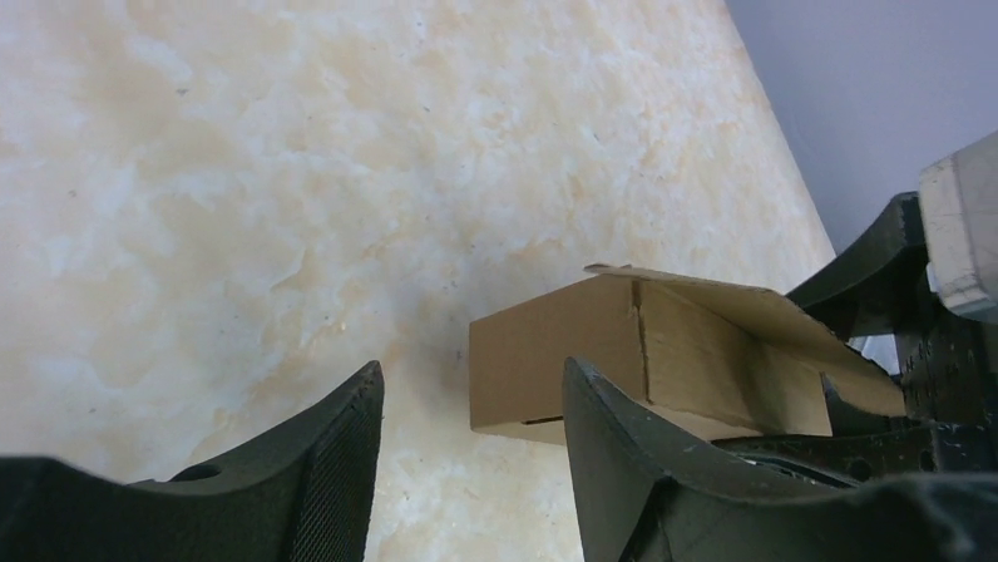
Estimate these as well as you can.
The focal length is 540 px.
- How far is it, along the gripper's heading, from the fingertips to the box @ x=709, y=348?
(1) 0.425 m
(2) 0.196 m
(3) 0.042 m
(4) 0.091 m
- 3
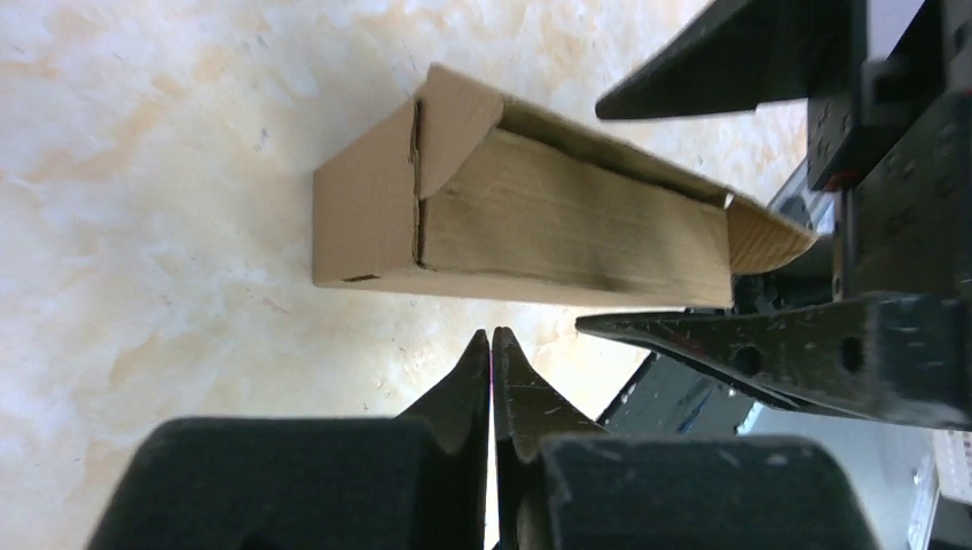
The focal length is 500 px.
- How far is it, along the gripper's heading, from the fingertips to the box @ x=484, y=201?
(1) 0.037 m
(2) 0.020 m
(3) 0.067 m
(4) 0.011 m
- 1
